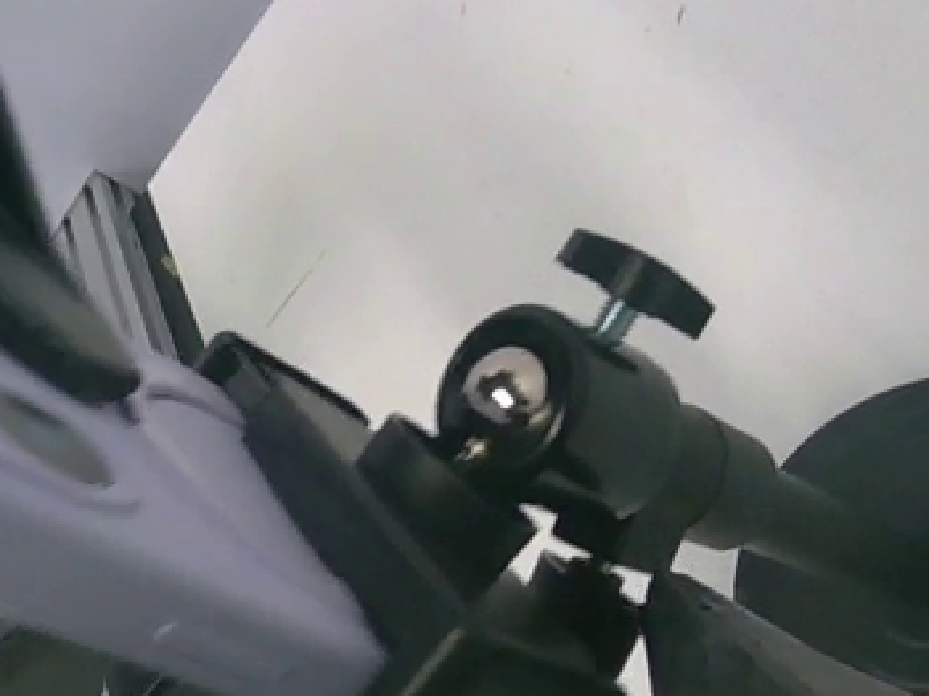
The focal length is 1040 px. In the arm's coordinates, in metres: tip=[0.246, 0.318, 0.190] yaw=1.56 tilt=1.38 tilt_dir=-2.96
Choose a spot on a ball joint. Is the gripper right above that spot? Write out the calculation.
Ball joint: pixel (551, 395)
Spot straight below the gripper: (377, 596)
Offset right in the image ≈ 0.031 m
Offset up in the image ≈ 0.022 m
Image right, in the arm's axes = (cos(yaw), sin(yaw)) = (cos(1.56), sin(1.56)) = (0.011, 1.000)
Image up, in the arm's axes = (-sin(yaw), cos(yaw)) = (-1.000, 0.011)
Move = offset right * image right + offset up * image up = 0.031 * (0.011, 1.000) + 0.022 * (-1.000, 0.011) = (-0.022, 0.031) m
Target = tip + move = (0.246, 0.318) + (-0.022, 0.031) = (0.224, 0.349) m
Length of the move = sqrt((-0.022)^2 + 0.031^2) = 0.038 m
Lined up (within 0.02 m)? 0.038 >= 0.02, so no
